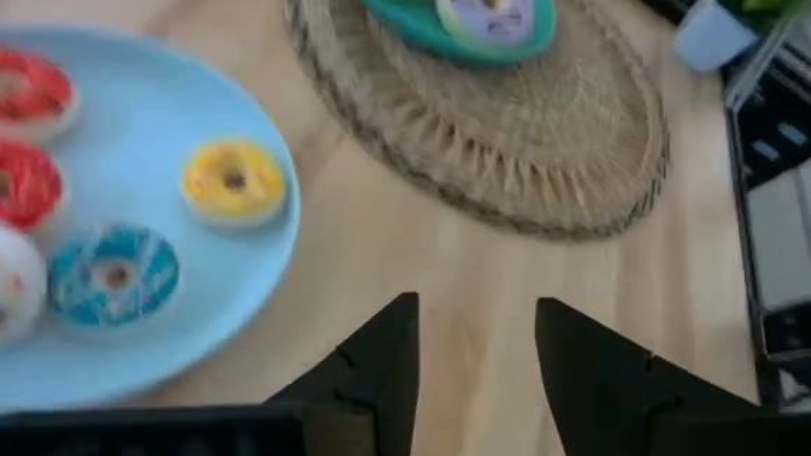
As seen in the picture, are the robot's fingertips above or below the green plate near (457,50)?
below
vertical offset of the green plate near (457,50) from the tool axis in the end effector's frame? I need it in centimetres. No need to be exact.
up by 7 cm
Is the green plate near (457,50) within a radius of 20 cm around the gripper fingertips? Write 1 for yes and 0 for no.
0
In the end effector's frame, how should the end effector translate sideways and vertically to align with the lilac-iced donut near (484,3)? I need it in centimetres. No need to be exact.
right by 2 cm and up by 11 cm
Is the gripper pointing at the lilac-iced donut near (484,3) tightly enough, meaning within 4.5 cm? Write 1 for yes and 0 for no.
0
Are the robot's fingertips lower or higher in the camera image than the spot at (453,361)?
higher
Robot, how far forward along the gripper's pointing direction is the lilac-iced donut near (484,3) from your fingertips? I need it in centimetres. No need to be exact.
31 cm
